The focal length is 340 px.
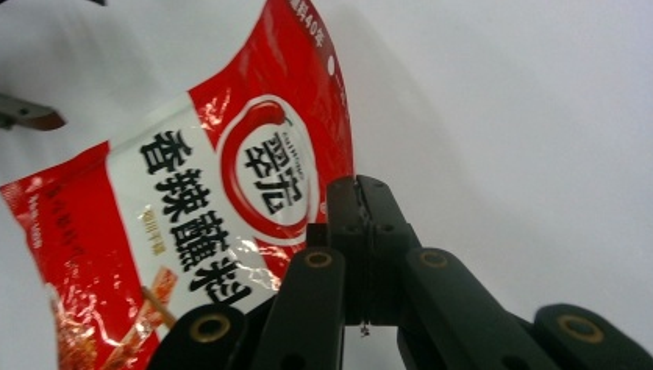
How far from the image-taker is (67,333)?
16.2 centimetres

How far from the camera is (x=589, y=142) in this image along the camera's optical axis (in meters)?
0.159

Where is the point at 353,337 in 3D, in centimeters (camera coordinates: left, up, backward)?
(-1.2, -7.0, -15.5)

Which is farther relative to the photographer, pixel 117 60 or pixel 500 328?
pixel 117 60

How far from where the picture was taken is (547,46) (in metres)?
0.177

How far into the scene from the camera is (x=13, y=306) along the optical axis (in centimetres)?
19.6

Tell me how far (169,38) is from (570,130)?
0.247m

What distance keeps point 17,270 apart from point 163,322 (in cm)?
11.6

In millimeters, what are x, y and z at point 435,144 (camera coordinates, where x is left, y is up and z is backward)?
(-56, 21, -174)

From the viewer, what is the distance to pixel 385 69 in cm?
19.2

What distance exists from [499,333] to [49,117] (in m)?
0.198

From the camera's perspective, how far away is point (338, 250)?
0.272 feet

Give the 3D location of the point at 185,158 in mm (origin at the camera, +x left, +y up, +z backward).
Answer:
(80, 15, -193)

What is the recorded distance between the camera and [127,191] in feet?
0.611

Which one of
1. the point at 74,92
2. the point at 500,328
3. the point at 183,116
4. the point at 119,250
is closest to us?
the point at 500,328

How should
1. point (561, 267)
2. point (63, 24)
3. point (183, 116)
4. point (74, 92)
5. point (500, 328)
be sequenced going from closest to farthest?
point (500, 328) < point (561, 267) < point (183, 116) < point (74, 92) < point (63, 24)

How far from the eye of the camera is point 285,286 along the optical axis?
0.065 meters

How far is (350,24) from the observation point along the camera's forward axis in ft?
0.674

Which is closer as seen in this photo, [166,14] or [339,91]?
[339,91]

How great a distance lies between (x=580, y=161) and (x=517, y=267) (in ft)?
0.193

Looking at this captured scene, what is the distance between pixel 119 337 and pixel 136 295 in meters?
0.020

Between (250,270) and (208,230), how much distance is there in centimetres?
3.2

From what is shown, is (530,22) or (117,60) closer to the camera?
(530,22)
